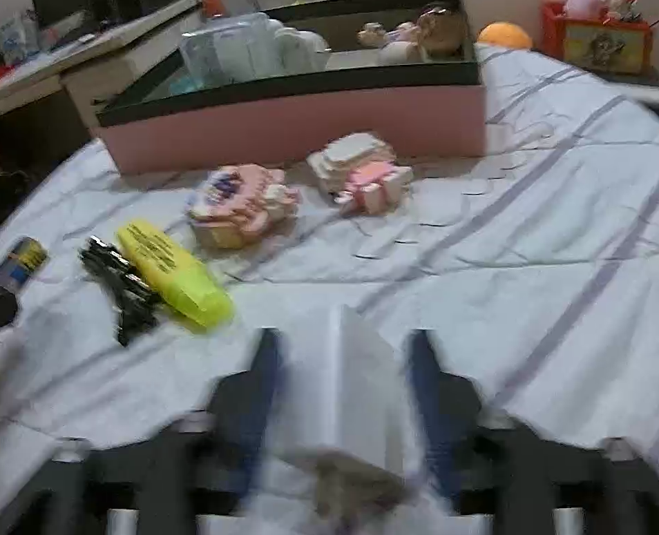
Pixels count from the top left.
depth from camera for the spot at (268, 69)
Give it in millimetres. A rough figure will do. 254
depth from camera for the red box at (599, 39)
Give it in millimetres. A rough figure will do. 873
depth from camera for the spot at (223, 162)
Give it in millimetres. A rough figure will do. 282
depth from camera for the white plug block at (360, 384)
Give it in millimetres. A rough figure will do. 107
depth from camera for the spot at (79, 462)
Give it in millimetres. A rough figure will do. 65
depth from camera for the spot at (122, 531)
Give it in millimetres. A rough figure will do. 103
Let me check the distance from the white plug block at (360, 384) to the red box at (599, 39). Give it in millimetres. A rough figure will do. 1242
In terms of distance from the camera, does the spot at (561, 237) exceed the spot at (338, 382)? yes
